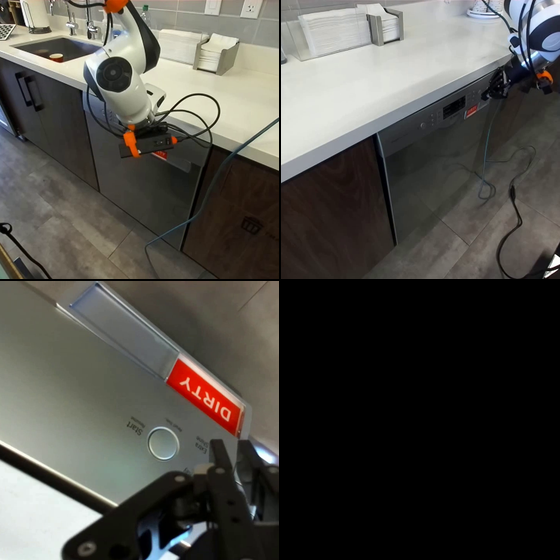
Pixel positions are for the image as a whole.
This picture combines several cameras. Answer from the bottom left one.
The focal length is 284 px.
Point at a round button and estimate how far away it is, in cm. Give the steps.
Location: (163, 443)
Edges: (150, 431), (174, 455)
Size in pixels = √((174 − 150)² + (455 − 431)²) = 34 px
True size ≈ 2.3 cm
Distance from the camera = focal length × true size / size in pixels = 284 × 2.3 / 34 = 19.2 cm
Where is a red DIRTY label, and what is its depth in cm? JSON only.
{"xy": [204, 394], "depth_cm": 24.0}
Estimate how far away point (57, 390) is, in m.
0.17
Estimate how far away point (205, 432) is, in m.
0.21
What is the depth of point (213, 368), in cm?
94.5
